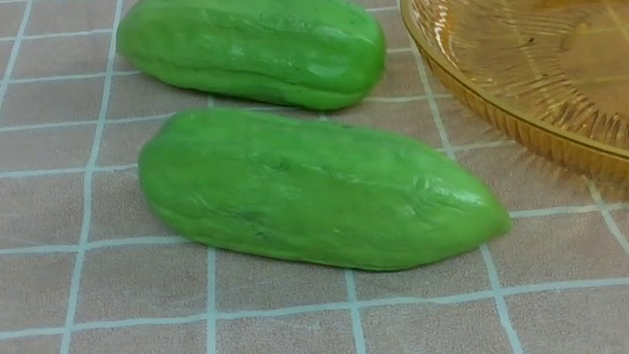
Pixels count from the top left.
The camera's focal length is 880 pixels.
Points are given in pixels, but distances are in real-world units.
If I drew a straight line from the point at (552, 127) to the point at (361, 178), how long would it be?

0.068 m

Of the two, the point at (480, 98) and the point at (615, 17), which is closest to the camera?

the point at (480, 98)

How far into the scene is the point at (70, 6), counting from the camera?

0.446 m

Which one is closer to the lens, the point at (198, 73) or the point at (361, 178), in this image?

the point at (361, 178)

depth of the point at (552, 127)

0.298 m

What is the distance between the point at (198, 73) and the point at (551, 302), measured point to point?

0.170 m

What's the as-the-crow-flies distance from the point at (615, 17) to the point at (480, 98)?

0.137 m

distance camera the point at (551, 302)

0.290 m

